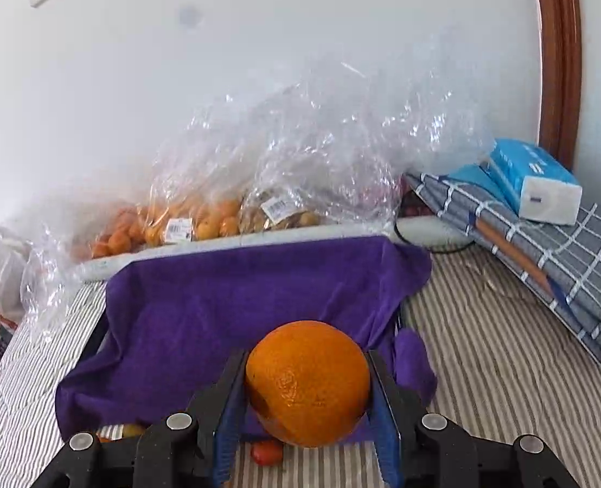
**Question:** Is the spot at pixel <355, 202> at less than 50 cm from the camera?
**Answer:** Yes.

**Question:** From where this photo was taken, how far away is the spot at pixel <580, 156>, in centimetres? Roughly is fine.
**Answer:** About 41 cm from the camera.

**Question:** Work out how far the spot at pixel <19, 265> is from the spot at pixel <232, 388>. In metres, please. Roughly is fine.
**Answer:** The distance is about 0.71 m.

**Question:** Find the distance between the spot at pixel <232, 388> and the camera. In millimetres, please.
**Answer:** The camera is 89 mm from the spot at pixel <232, 388>.

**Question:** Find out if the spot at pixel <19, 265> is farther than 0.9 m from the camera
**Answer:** No.

